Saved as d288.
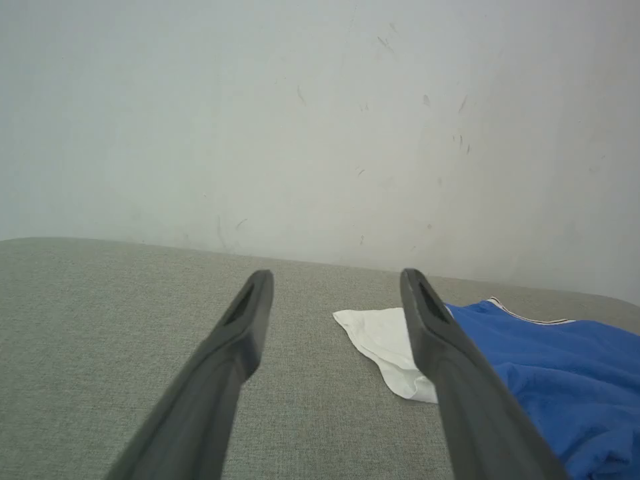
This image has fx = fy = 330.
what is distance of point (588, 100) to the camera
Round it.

I'd estimate 52cm.

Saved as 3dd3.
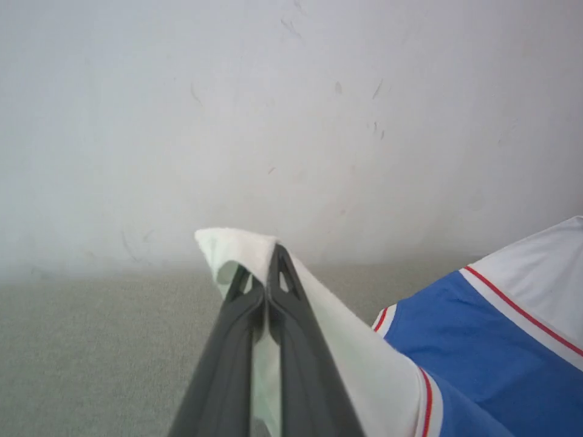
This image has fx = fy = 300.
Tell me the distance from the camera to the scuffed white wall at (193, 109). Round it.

It's about 41cm away.

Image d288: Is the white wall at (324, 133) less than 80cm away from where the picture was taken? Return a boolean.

true

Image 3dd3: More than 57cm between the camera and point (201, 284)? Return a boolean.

false

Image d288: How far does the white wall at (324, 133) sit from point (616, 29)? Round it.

About 50cm, straight-line.

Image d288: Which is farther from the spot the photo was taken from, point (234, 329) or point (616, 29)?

That's point (616, 29).

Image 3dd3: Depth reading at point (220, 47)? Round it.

38cm or so.

